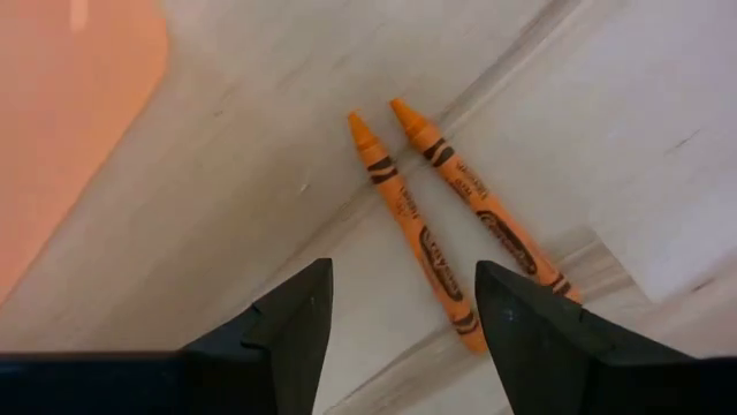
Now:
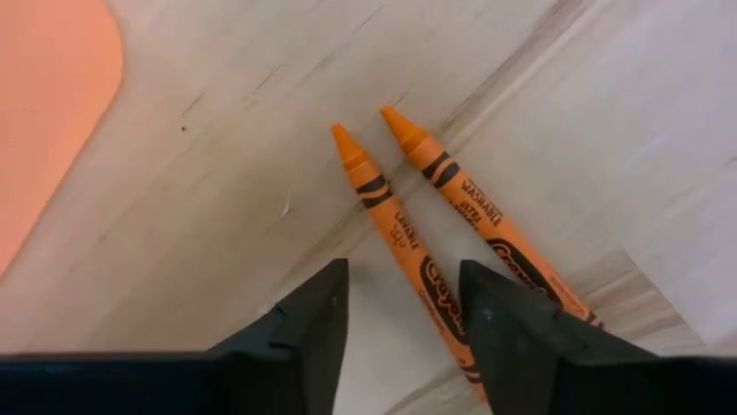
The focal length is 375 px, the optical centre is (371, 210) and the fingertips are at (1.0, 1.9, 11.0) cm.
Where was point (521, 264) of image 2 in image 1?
[504, 231]
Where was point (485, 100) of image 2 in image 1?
[476, 96]
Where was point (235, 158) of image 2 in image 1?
[261, 141]
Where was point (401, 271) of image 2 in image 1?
[403, 237]
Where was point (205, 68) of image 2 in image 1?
[240, 62]
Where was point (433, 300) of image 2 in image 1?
[430, 263]
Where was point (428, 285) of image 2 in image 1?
[426, 250]
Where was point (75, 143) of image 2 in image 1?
[119, 126]
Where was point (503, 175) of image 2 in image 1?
[490, 158]
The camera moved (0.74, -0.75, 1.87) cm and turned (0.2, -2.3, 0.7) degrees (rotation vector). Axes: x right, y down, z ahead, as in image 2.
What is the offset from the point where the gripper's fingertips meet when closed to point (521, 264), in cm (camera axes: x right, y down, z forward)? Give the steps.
In image 1: (504, 231)
Lens distortion: small
With the camera's turn undone = (504, 231) rotated by (-0.2, 2.3, -0.7) degrees = (521, 231)
Parallax in y = 231 - 264 = -33 px
Pixels from centre = 231 - 210 = 21 px
Depth = (focal length × move down - pixels from centre × move ahead) / parallax = (375 × (-0.75) - 21 × 1.87) / (-33) = (-281.25 - 39.27) / (-33) = -320.52 / (-33) = 9.7 cm
Right of the camera = (x - centre x) × depth / focal length = (521 - 371) × 9.7 / 375 = 3.9 cm
Down from the camera = (y - centre y) × depth / focal length = (264 - 210) × 9.7 / 375 = 1.4 cm
From the fingertips = (right, down, depth) - fingertips = (3.9, 1.4, 9.7) - (1.0, 1.9, 11.0) = (2.9, -0.5, -1.3) cm
Would closing now pinch that exact spot? maybe
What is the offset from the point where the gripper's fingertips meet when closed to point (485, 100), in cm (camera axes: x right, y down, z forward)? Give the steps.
In image 1: (476, 96)
Lens distortion: small
With the camera's turn undone = (476, 96) rotated by (-0.2, 2.3, -0.7) degrees = (491, 95)
Parallax in x = 491 - 485 = 6 px, too small to triangulate
Depth by eye ≈ 9.7 cm
Right of the camera = (x - centre x) × depth / focal length = (485 - 371) × 9.7 / 375 = 2.9 cm
Down from the camera = (y - centre y) × depth / focal length = (100 - 210) × 9.7 / 375 = -2.8 cm
From the fingertips = (right, down, depth) - fingertips = (2.9, -2.8, 9.7) - (1.0, 1.9, 11.0) = (1.9, -4.7, -1.3) cm
Would closing now pinch that exact spot? no
